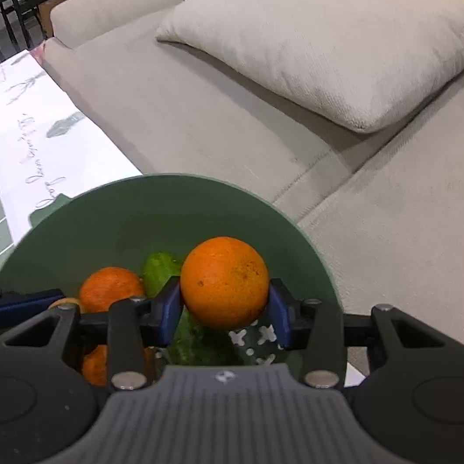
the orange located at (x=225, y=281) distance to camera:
11.9 cm
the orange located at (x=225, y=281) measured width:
3.5 cm
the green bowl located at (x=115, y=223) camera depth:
20.3 cm
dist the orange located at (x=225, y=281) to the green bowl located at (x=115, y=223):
11.2 cm
